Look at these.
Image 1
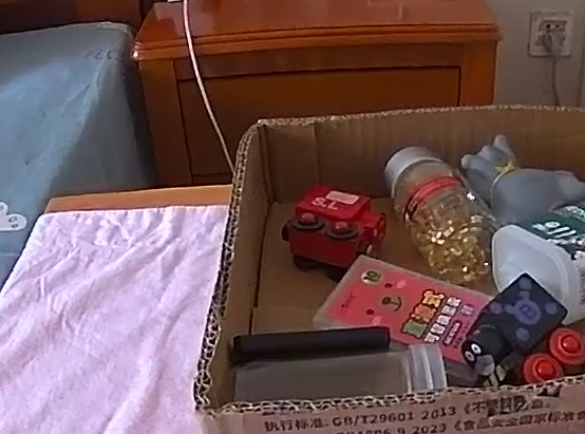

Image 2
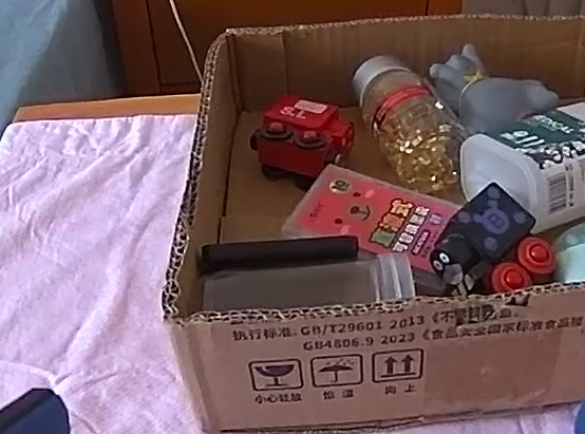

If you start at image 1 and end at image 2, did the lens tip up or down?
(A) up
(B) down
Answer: B
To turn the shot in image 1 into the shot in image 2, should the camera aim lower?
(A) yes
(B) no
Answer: A
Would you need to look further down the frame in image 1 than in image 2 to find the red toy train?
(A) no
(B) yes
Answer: B
